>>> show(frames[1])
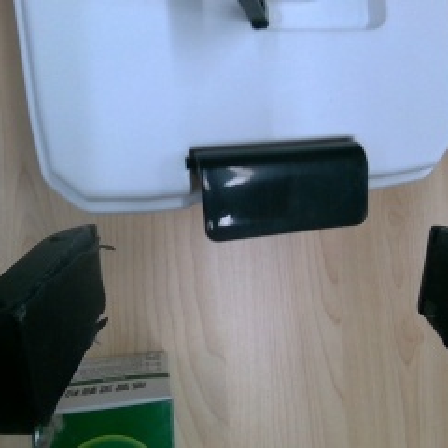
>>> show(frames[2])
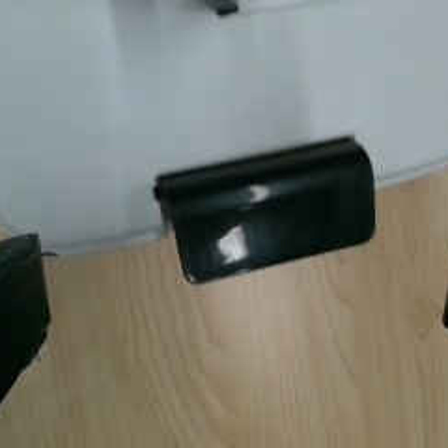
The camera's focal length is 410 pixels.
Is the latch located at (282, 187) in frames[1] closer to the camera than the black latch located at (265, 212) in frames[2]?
no
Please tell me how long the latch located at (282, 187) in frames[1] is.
6.4 cm
